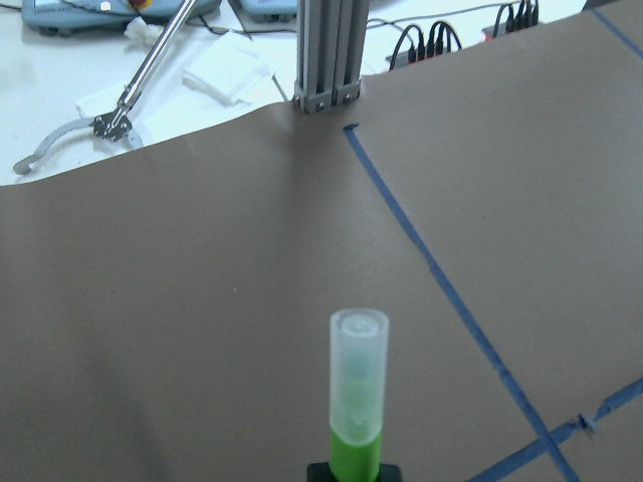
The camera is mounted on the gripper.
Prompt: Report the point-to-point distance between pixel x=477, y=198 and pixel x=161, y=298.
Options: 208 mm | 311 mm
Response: 311 mm

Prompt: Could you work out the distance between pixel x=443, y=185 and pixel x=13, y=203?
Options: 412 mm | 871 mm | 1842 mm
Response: 412 mm

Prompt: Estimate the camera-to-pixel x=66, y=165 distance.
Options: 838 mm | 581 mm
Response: 581 mm

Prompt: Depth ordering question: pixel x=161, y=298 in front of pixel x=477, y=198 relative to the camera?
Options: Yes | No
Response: Yes

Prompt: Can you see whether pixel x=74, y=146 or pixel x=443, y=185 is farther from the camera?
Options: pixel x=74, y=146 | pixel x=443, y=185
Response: pixel x=74, y=146

